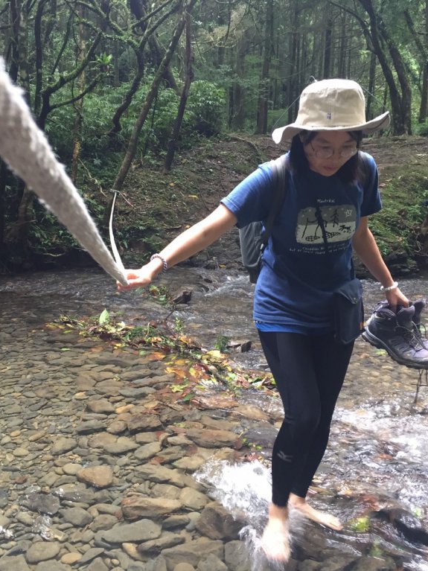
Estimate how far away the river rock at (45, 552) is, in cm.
248.4
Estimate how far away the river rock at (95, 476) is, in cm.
305.9
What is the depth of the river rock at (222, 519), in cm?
267.2
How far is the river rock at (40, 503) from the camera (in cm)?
282.6
